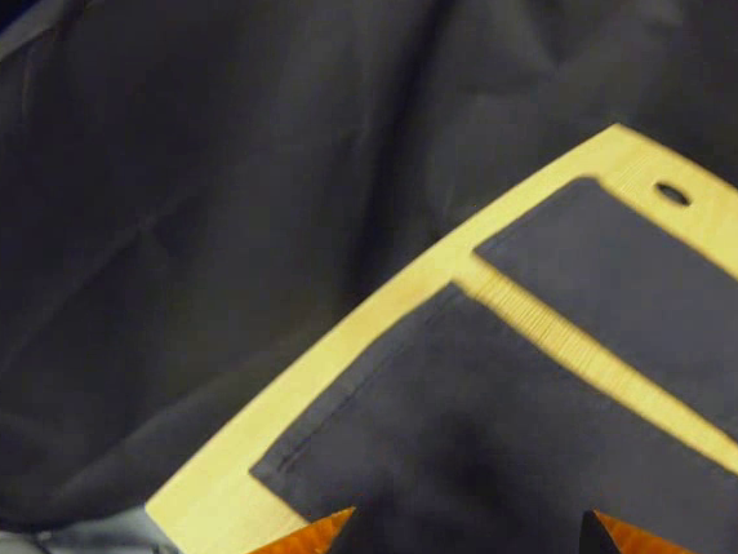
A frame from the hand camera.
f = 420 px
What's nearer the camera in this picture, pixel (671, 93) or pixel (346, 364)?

pixel (346, 364)

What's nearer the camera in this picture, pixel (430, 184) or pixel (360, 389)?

pixel (360, 389)

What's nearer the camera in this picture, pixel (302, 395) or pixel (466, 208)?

pixel (302, 395)

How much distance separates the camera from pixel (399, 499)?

approx. 22.7 centimetres

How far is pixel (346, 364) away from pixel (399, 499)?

approx. 11.5 centimetres

